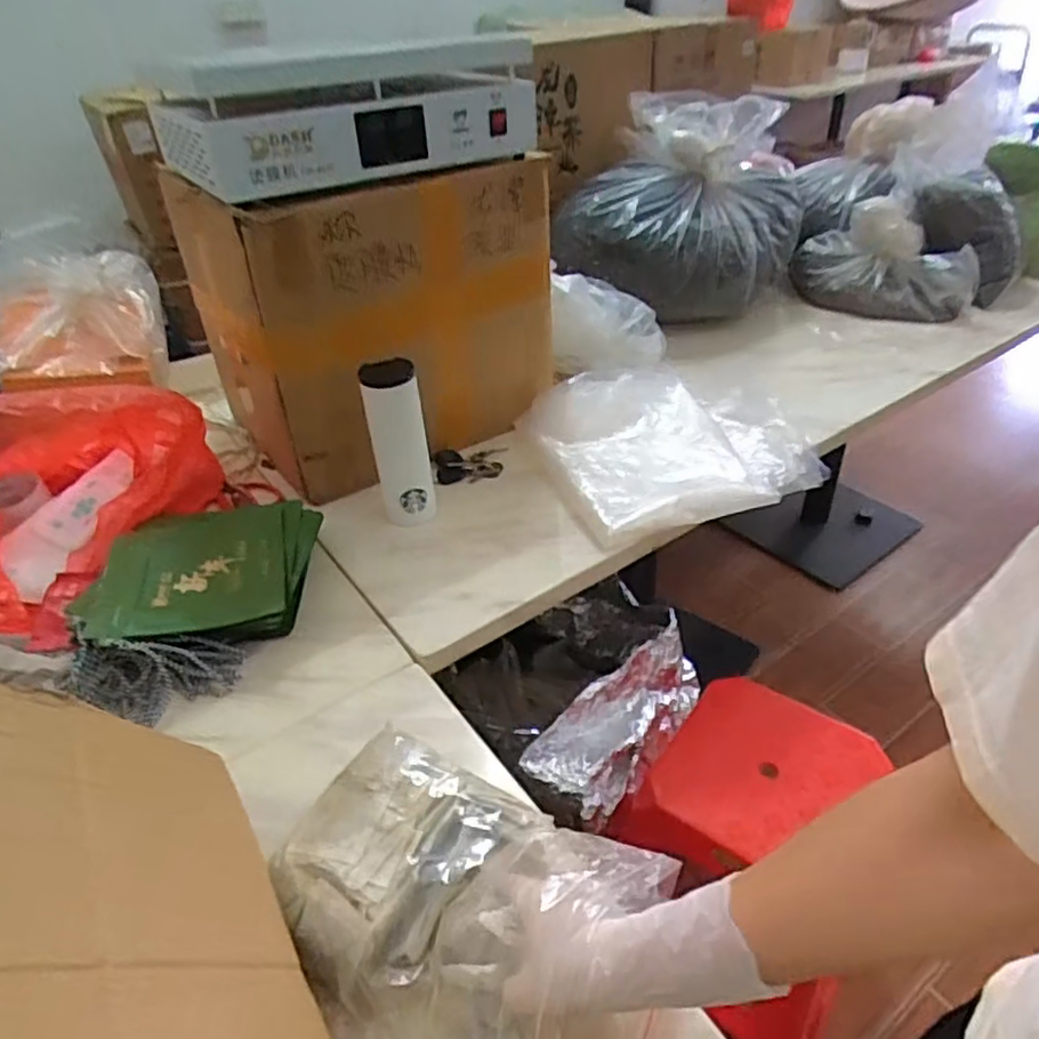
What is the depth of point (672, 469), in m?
1.06
